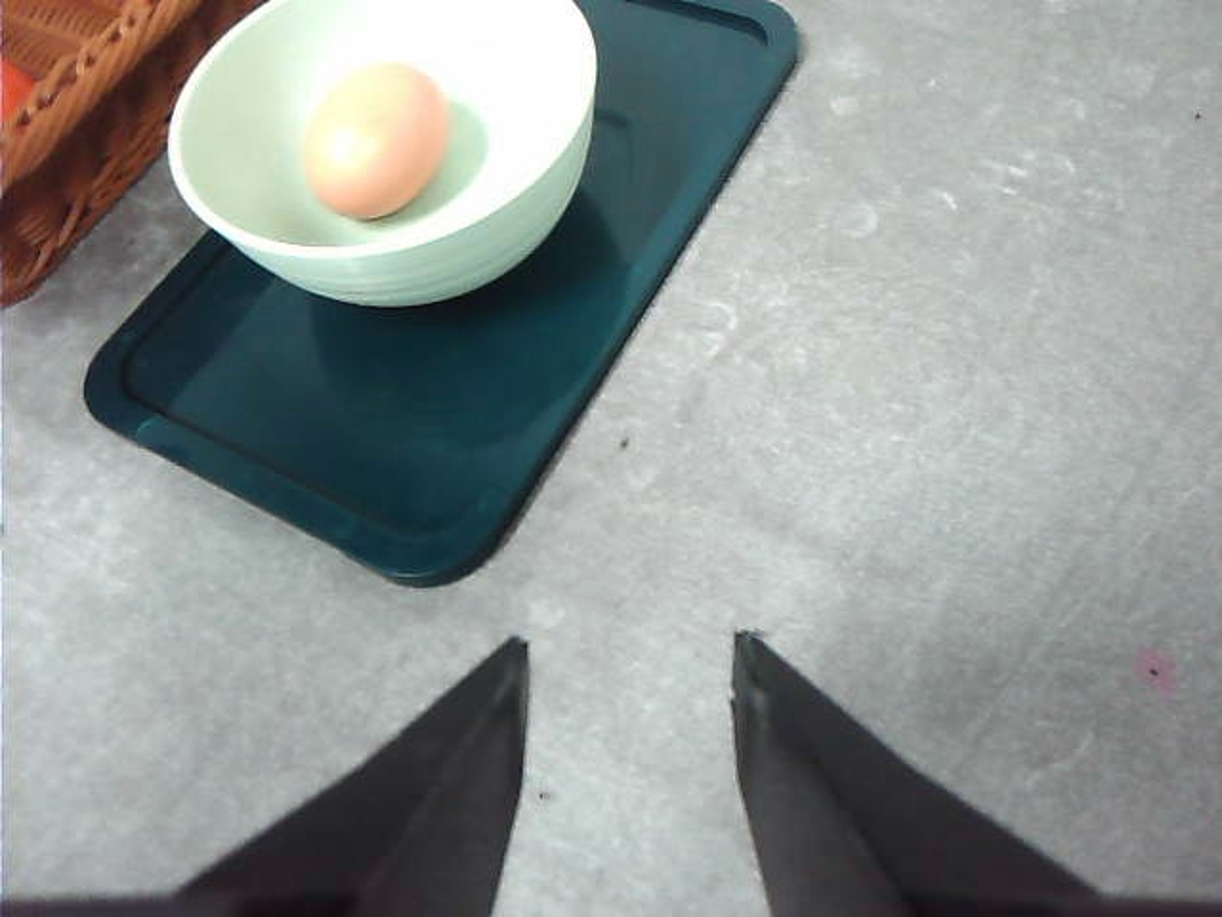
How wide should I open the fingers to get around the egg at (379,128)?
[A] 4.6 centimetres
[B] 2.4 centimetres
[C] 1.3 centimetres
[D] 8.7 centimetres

[A]

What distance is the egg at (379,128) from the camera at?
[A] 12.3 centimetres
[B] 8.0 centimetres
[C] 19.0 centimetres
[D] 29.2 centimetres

[D]

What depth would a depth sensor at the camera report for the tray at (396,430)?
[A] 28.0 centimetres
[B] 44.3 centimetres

[A]

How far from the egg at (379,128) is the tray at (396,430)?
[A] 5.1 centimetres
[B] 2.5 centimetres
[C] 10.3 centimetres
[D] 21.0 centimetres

[C]

